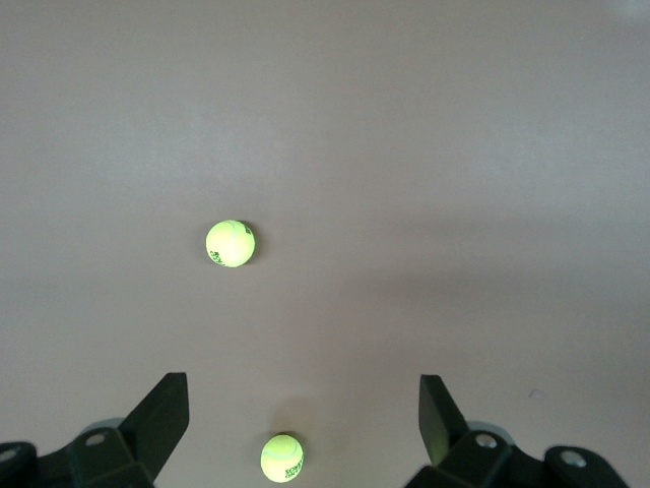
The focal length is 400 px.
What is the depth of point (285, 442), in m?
0.626
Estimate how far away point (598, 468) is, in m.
0.094
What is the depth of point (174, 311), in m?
0.620
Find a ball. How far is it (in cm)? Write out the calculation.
Position in the image: (229, 241)
Edges: (206, 243), (254, 243)
Apparent span = 254 − 206 = 48 px
Physical span ≈ 6.6 cm
Distance from the camera = focal length × physical span ÷ apparent span = 400 × 6.6 ÷ 48 = 55.0 cm
